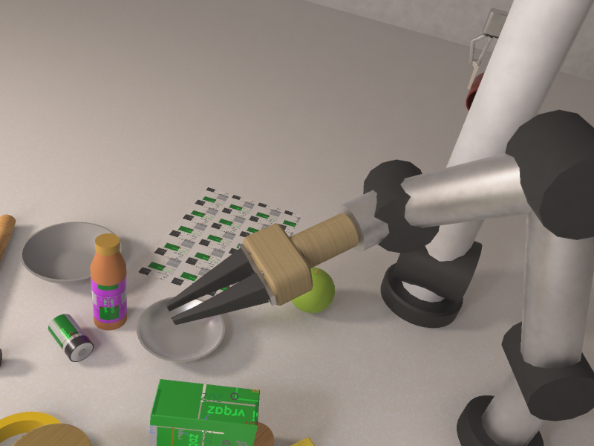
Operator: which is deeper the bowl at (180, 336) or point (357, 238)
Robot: the bowl at (180, 336)
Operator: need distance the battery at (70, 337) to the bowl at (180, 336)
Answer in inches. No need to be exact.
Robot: 6 in
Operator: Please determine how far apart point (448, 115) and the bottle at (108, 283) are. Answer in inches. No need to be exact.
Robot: 53 in
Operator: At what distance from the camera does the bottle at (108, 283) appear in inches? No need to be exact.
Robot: 26 in
